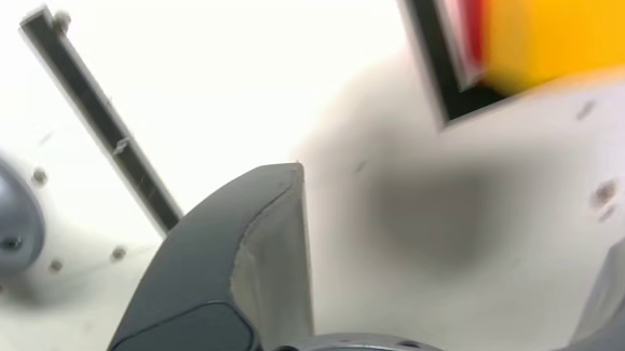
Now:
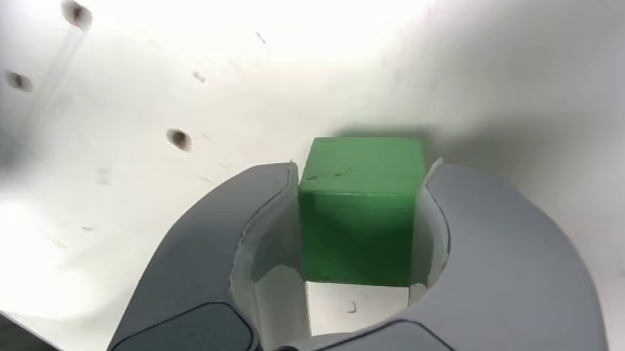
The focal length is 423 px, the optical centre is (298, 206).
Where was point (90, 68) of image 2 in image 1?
[111, 279]
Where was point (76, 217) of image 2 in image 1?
[50, 342]
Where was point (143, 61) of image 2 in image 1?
hidden
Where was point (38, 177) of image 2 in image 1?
[34, 314]
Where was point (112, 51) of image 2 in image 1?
[131, 277]
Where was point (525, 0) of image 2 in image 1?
[354, 333]
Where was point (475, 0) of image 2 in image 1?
[333, 326]
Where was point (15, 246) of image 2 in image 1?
out of view
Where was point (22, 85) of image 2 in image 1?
[57, 270]
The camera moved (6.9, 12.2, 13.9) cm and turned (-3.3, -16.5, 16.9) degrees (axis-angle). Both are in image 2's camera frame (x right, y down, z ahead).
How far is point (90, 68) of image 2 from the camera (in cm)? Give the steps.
Same point in image 1: (111, 279)
Lens distortion: small
With the camera's turn undone = (111, 279) rotated by (3.3, 16.5, -16.9) degrees = (266, 280)
Disparity in y = 280 - 68 = 212 px
Pixels from centre = 280 - 206 = 74 px
Depth = (focal length * move down - pixels from centre * move ahead) / disparity = (423 * 12.2 - 74 * 13.9) / 212 = (5160.6 - 1028.6) / 212 = 4132 / 212 = 19.5 cm
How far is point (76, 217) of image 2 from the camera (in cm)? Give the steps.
Same point in image 1: (50, 342)
Lens distortion: small
With the camera's turn undone = (50, 342) rotated by (3.3, 16.5, -16.9) degrees = (234, 345)
Disparity in x = 234 - 76 = 158 px
Pixels from centre = 234 - 298 = -64 px
Depth = (focal length * move right - pixels from centre * move ahead) / disparity = (423 * 6.9 - (-64) * 13.9) / 158 = (2918.7 - (-889.6)) / 158 = 3808.3 / 158 = 24.1 cm
